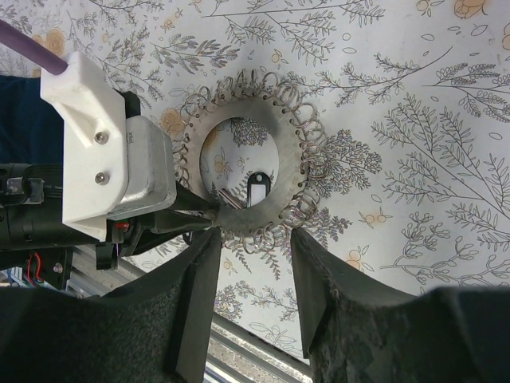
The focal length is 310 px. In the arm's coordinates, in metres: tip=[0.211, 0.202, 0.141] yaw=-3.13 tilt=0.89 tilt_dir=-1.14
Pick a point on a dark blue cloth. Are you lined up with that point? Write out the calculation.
Dark blue cloth: at (30, 124)
Spot straight below the gripper: (328, 205)
Gap right in the picture ~ -0.365 m
Gap up in the picture ~ 0.090 m
Picture right, in the arm's axes = (cos(yaw), sin(yaw)) = (cos(-3.13), sin(-3.13)) = (-1.000, -0.012)
Picture up, in the arm's axes = (-sin(yaw), cos(yaw)) = (0.012, -1.000)
Move = gap right * picture right + gap up * picture up = -0.365 * (-1.000, -0.012) + 0.090 * (0.012, -1.000) = (0.366, -0.086) m
Target = tip + move = (0.211, 0.202) + (0.366, -0.086) = (0.577, 0.116) m
Distance to move = sqrt(0.366**2 + (-0.086)**2) = 0.376 m
Lined up (within 0.02 m)? 0.376 >= 0.02, so no
